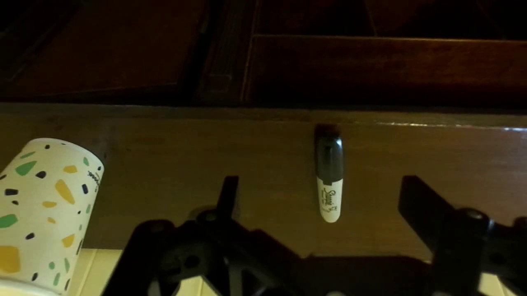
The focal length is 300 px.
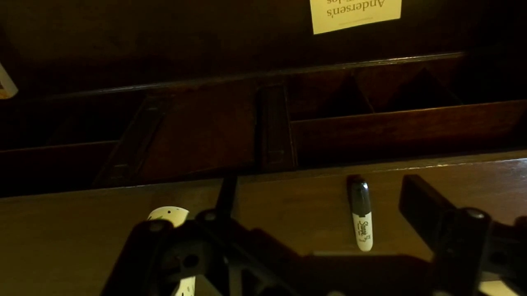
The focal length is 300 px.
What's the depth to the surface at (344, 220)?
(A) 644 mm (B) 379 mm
(B) 379 mm
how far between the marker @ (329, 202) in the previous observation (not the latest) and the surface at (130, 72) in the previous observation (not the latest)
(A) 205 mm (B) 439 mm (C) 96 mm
(A) 205 mm
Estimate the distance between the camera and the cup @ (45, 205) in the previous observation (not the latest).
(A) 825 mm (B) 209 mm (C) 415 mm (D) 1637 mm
(B) 209 mm
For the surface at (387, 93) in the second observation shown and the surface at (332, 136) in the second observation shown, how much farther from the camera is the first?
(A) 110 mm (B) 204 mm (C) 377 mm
(A) 110 mm
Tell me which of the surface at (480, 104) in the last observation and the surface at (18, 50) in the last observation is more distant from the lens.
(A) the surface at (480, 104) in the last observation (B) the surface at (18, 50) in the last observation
(B) the surface at (18, 50) in the last observation
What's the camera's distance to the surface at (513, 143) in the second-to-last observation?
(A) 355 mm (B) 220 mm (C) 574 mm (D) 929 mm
(B) 220 mm
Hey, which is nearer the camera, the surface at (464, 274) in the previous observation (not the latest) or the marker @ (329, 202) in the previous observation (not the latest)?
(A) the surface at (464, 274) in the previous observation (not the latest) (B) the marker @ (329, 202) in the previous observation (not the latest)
(A) the surface at (464, 274) in the previous observation (not the latest)
